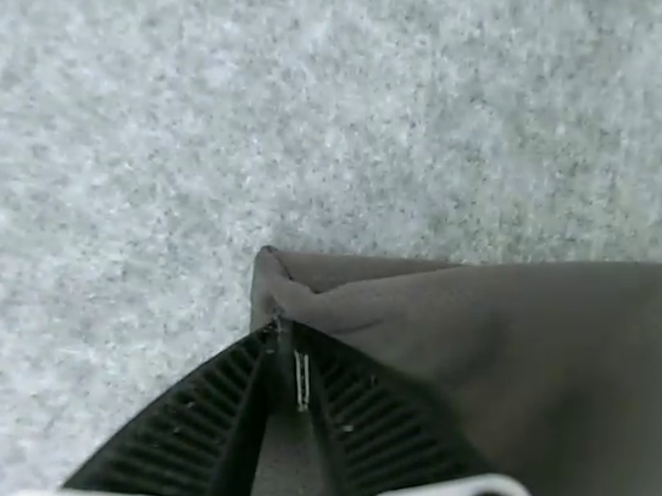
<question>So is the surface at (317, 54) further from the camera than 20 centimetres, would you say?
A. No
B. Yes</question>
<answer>A. No</answer>
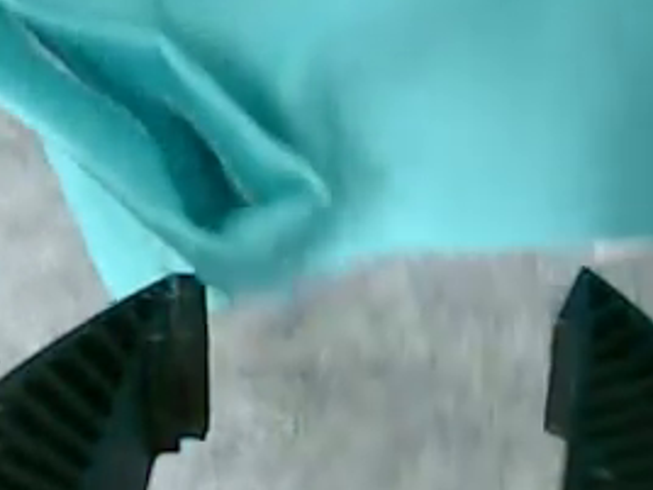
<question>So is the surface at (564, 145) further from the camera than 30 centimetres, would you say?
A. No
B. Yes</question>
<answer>A. No</answer>
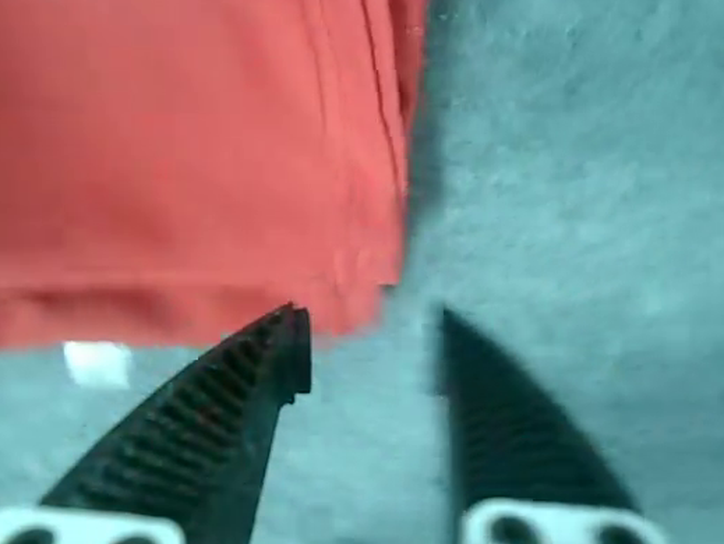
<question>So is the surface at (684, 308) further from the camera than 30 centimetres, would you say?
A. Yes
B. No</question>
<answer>B. No</answer>
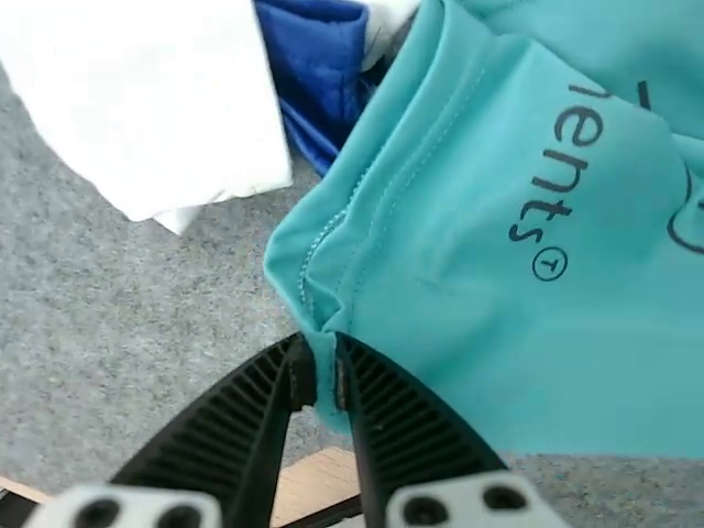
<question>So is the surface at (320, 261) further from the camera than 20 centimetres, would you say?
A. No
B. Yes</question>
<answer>A. No</answer>
